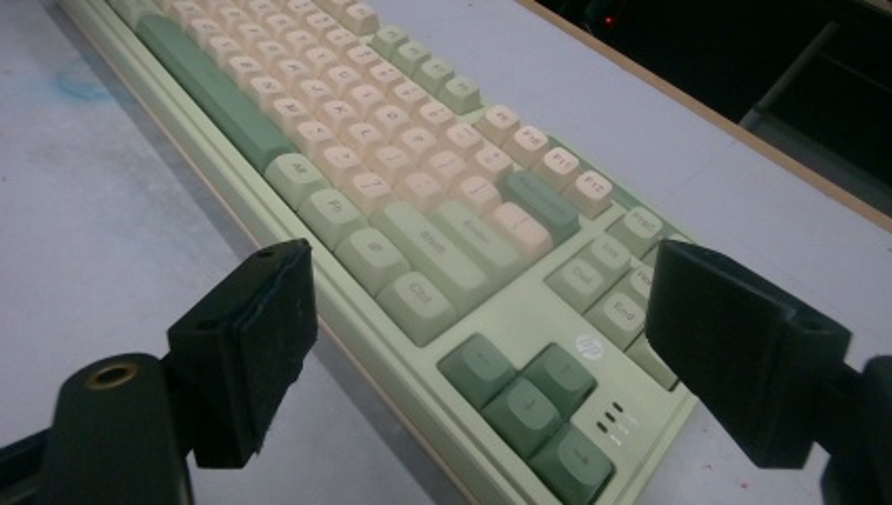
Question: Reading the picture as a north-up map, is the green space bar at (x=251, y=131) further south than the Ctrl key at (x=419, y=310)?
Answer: no

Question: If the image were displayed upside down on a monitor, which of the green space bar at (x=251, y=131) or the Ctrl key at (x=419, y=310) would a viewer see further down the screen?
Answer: the green space bar

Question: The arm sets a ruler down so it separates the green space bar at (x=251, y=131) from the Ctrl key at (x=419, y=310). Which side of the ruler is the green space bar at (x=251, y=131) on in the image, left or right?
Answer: left

